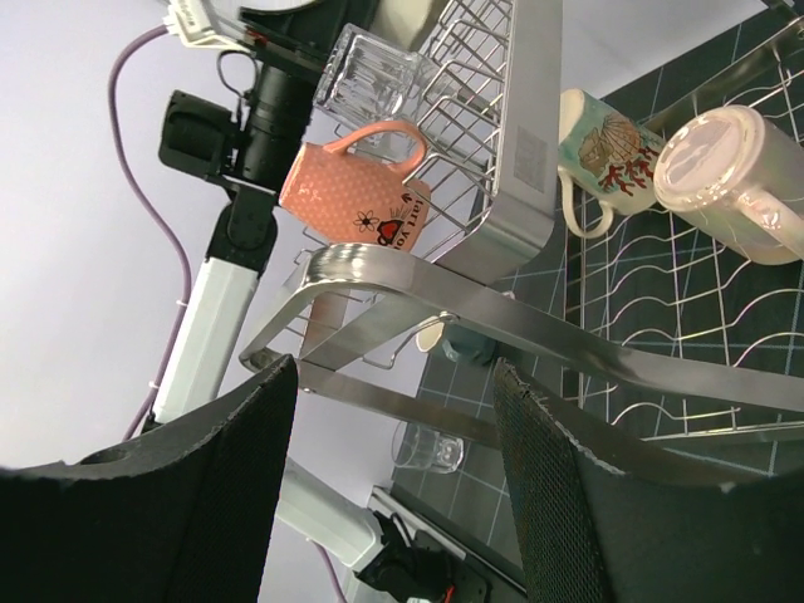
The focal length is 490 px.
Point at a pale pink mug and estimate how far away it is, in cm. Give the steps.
Position in the image: (356, 200)
Edge pixels: (290, 172), (428, 188)
Size in pixels = sqrt((428 - 290)**2 + (188 - 172)**2) = 139 px
True size ~ 9.1 cm
Distance from the camera = focal length * true size / size in pixels = 490 * 9.1 / 139 = 32.1 cm
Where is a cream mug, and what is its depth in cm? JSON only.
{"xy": [730, 170], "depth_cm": 33.6}
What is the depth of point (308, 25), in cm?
39.8
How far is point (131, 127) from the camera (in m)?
0.823
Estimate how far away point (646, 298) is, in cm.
50.7
